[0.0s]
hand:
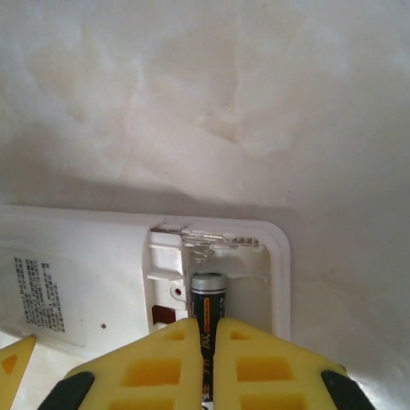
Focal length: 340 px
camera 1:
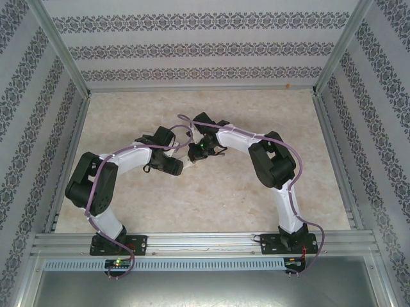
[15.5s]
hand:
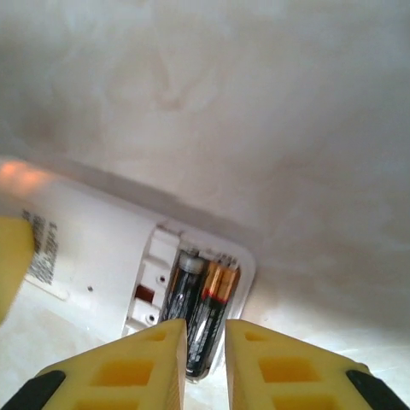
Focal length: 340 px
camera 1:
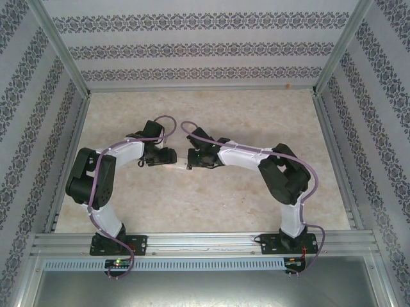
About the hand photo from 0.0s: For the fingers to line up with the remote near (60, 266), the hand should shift 4.7 cm to the left.
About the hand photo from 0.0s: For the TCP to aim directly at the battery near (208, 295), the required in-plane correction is 0.0 cm to the right and 1.0 cm up.
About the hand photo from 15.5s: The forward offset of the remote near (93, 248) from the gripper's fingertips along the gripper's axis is 3.6 cm.
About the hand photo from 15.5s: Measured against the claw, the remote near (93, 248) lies left.
